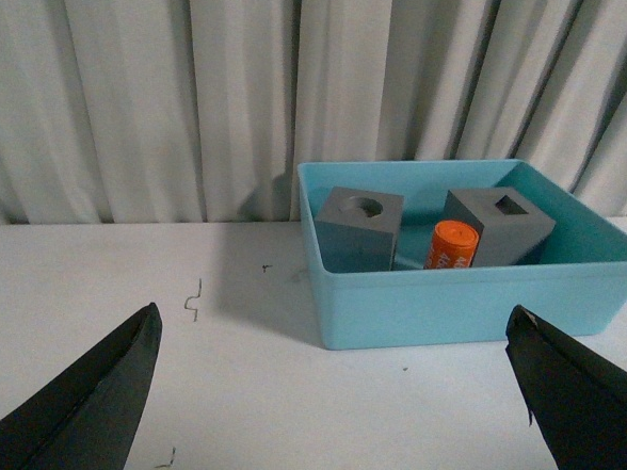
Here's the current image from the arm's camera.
Along the gripper's pointing direction, the box at (x=457, y=305) lies ahead of the fingertips by 22 centimetres.
Relative to my fingers, the box at (x=457, y=305) is on my right.
